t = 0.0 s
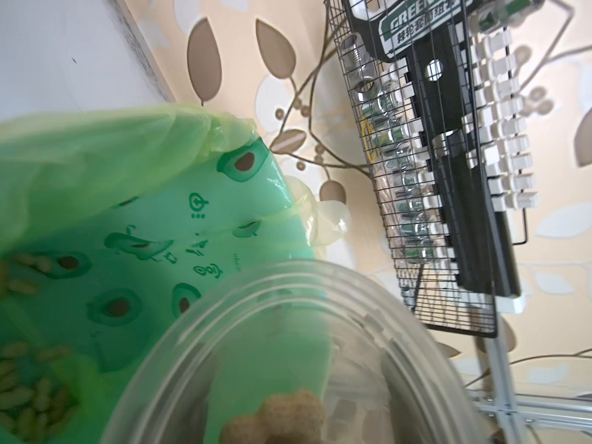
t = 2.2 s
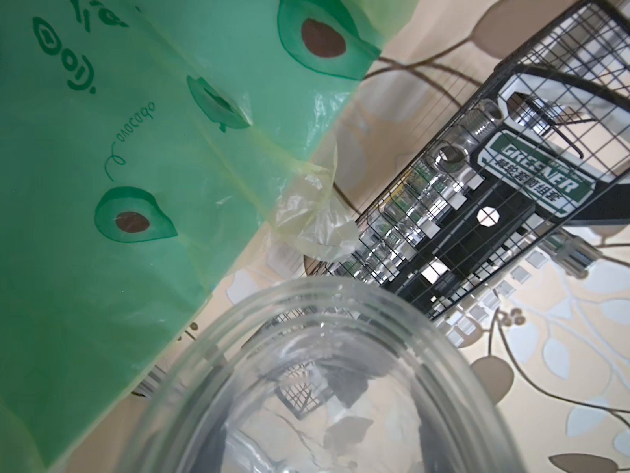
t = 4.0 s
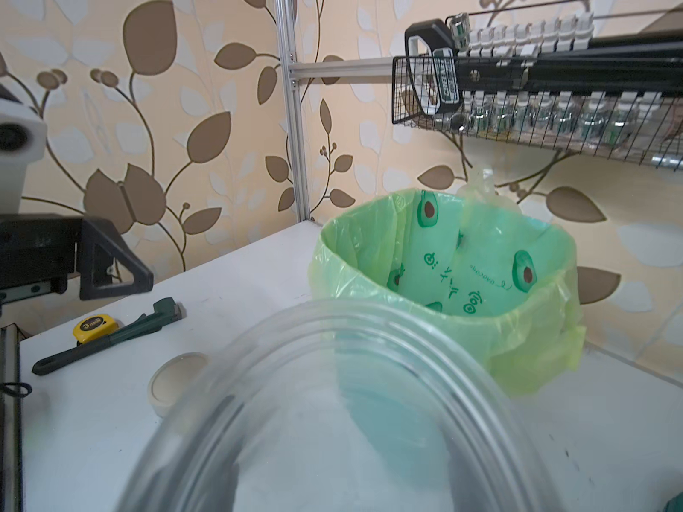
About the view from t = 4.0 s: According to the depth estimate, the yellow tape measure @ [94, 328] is 54.5 cm from the camera.
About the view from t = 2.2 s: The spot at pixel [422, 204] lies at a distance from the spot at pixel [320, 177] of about 11.9 cm.
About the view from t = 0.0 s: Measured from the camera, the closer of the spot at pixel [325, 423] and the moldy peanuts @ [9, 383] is the spot at pixel [325, 423].
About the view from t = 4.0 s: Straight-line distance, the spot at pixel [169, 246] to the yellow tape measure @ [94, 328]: 25.3 cm.
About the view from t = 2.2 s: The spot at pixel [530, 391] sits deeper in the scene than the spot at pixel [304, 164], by 27.5 cm.
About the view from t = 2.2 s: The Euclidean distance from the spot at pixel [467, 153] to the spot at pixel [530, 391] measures 43.1 cm.
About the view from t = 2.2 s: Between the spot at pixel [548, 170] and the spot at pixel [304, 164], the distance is 17.9 cm.
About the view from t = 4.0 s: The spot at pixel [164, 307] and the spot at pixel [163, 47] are 51.7 cm apart.
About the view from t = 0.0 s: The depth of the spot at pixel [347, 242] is 49.2 cm.
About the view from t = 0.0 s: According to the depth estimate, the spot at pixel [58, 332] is 27.0 cm from the camera.
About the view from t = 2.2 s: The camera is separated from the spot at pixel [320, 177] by 14.6 cm.
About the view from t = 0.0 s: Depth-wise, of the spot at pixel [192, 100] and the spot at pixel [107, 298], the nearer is the spot at pixel [107, 298].
